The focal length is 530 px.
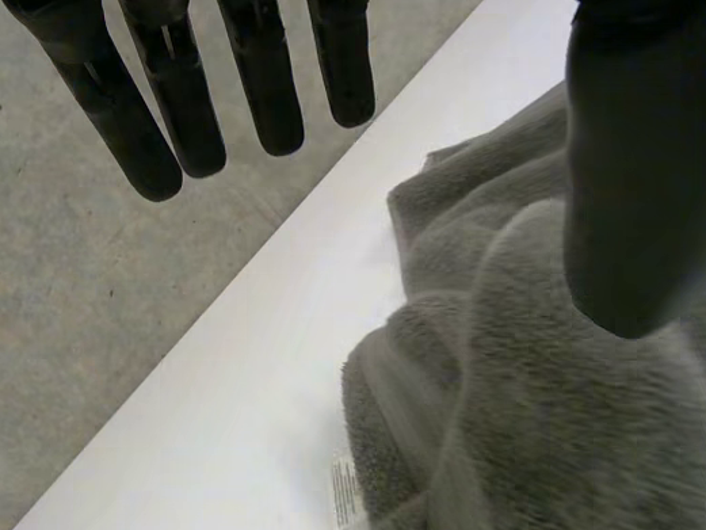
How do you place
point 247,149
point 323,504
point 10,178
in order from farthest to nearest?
point 247,149 → point 10,178 → point 323,504

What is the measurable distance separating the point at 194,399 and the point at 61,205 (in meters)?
0.269

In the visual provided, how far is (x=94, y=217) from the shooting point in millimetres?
599

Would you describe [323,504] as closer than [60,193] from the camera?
Yes

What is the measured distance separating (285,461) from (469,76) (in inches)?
20.21

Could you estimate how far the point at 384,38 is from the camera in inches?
30.50

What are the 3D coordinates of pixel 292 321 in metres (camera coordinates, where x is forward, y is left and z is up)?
(0.501, 0.058, -0.054)

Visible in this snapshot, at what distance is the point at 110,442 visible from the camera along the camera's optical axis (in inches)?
22.73

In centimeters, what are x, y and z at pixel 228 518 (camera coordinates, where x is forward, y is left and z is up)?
(35.6, 8.4, -17.1)

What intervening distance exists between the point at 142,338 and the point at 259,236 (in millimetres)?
194

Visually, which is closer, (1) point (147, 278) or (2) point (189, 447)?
(2) point (189, 447)

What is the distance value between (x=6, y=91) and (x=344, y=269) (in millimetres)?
405

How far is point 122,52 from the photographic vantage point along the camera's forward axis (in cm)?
59.5

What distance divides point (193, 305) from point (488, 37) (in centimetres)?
52.9

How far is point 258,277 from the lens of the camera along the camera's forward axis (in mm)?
633

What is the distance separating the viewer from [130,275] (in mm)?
626

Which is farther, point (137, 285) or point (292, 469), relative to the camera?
point (137, 285)

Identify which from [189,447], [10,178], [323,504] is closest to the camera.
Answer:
[323,504]

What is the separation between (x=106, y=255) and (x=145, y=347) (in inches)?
4.81

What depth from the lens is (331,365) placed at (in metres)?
0.409

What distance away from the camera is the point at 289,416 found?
0.395 m

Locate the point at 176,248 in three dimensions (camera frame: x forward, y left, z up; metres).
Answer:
(0.652, 0.219, 0.020)

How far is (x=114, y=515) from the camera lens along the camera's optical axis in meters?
0.456
